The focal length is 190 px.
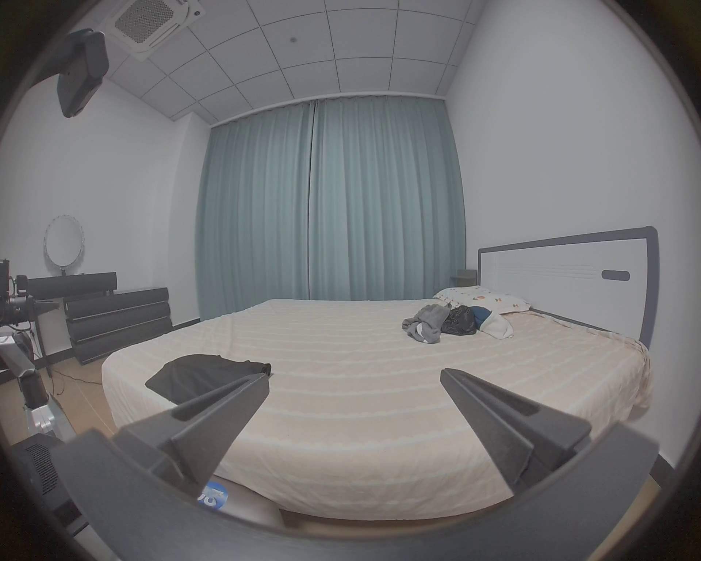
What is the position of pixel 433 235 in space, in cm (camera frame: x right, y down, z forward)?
(86.7, -46.4, 183.7)

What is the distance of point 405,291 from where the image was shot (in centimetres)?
188.9

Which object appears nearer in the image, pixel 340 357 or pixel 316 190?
pixel 340 357

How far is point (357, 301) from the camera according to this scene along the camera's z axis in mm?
1609

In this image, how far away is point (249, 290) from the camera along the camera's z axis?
2022mm

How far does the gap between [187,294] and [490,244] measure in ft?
10.99

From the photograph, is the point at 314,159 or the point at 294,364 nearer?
the point at 294,364

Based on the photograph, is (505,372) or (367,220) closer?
(505,372)

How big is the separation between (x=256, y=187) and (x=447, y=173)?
2.17 m

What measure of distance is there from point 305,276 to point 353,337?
130.2 cm

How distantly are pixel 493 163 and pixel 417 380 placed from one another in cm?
178.4

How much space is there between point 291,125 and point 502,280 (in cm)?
276.7

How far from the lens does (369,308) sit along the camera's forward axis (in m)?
1.32

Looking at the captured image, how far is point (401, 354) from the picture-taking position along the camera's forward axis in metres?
0.59

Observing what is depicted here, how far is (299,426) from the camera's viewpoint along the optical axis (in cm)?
29.3

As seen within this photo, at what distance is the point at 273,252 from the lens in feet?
6.46

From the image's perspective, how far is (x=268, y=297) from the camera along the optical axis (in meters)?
2.00

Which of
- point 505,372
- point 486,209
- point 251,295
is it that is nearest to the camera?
point 505,372

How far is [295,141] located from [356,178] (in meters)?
0.91

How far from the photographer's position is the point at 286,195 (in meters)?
1.92

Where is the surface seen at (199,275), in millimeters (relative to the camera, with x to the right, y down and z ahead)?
(-1973, -63, 2080)

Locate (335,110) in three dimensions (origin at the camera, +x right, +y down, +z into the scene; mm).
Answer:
(-175, -2073, 1823)

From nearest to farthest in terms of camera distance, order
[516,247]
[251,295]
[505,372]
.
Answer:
1. [505,372]
2. [516,247]
3. [251,295]
